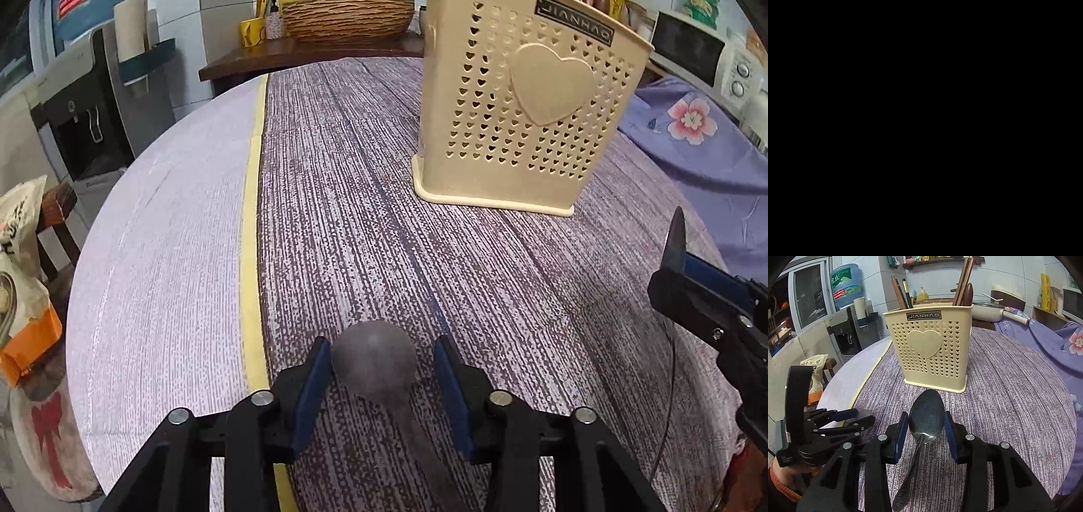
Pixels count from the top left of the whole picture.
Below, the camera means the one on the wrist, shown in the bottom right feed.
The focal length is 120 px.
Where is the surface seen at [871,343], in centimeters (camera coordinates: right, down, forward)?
(-47.3, -35.0, 95.7)

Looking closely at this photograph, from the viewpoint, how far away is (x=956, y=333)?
15.2cm

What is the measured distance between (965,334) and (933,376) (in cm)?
9.9

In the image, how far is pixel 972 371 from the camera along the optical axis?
26.9cm

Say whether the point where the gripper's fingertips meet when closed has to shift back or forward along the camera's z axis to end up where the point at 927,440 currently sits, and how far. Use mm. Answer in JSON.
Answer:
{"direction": "back", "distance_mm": 21}

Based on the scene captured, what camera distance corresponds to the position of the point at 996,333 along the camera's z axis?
1.510 ft

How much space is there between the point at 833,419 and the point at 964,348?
0.243 meters

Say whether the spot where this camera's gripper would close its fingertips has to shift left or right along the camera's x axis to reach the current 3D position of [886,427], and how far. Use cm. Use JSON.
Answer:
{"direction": "left", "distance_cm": 6.6}

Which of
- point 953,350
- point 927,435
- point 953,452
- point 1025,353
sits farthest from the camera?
point 1025,353

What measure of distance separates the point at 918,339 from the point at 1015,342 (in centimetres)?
44.9

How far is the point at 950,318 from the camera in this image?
140 millimetres

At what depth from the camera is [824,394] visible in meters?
0.276

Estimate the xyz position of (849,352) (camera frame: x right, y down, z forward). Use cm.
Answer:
(-68.6, -28.2, 91.4)

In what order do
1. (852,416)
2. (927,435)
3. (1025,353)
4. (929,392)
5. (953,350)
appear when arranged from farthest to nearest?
1. (1025,353)
2. (852,416)
3. (953,350)
4. (929,392)
5. (927,435)

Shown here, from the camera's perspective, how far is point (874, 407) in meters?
0.223

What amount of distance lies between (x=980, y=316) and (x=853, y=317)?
0.884m

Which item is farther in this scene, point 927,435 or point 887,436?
point 927,435

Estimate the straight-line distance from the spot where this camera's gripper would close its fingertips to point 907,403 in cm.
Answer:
9.9

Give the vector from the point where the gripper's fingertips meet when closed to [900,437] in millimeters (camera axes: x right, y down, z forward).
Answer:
(-20, 4, -45)

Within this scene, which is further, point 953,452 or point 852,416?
point 852,416

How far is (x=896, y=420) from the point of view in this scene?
19.6cm

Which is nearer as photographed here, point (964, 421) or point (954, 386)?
point (964, 421)

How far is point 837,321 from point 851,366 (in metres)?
0.687

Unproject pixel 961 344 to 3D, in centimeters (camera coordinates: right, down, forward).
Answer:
(5.2, -5.5, 16.0)

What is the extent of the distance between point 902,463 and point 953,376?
0.161m

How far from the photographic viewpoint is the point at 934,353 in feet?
0.618

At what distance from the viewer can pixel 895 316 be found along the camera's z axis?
165 millimetres
